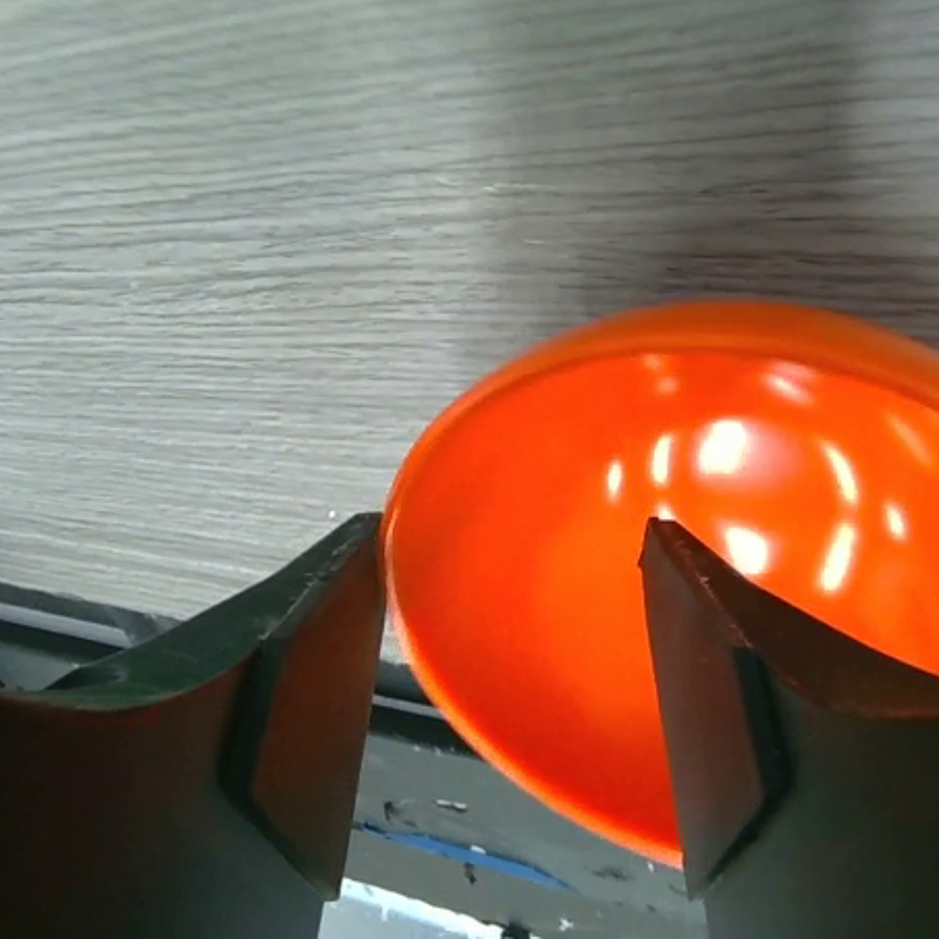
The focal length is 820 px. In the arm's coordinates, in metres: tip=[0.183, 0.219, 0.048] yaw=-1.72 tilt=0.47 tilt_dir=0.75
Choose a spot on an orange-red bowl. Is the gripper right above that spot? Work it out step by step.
Orange-red bowl: at (869, 480)
Going straight down, the gripper lands at: (533, 506)
Gap right in the picture ≈ 0.058 m
Gap up in the picture ≈ 0.009 m
Picture right, in the arm's axes = (cos(yaw), sin(yaw)) = (cos(-1.72), sin(-1.72)) = (-0.149, -0.989)
Picture up, in the arm's axes = (-sin(yaw), cos(yaw)) = (0.989, -0.149)
Move = gap right × picture right + gap up × picture up = 0.058 × (-0.149, -0.989) + 0.009 × (0.989, -0.149) = (0.000, -0.059) m
Goal = tip + move = (0.183, 0.219) + (0.000, -0.059) = (0.183, 0.160) m
Distance to move = √(0.000² + (-0.059)²) = 0.059 m
Lined up (within 0.02 m)? 0.059 ≥ 0.02, so no
